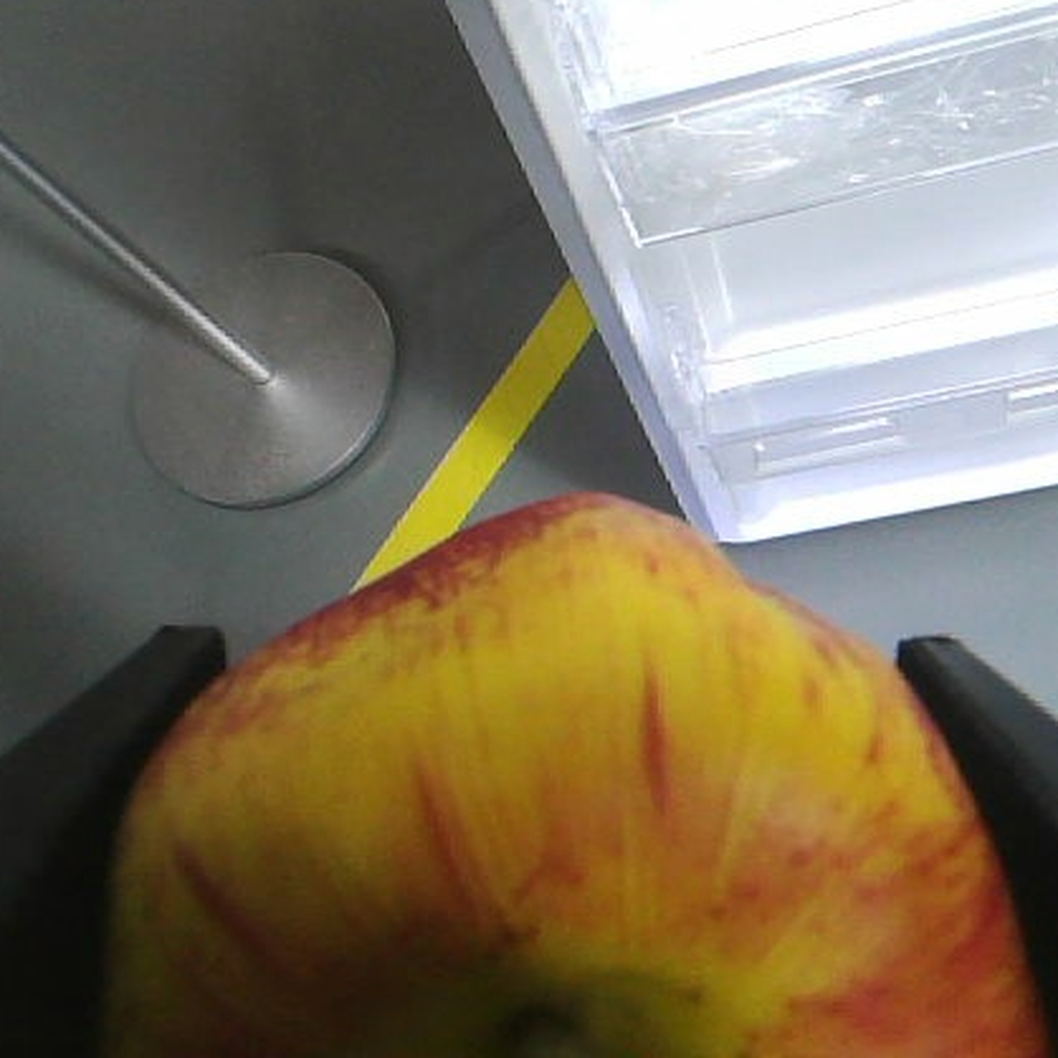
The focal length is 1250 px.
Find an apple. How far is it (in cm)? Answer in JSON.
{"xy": [565, 793], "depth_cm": 8.1}
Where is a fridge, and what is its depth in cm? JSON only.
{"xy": [955, 160], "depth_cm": 42.7}
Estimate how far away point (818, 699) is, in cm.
8.8
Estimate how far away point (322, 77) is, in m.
1.44
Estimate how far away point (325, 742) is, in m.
0.09
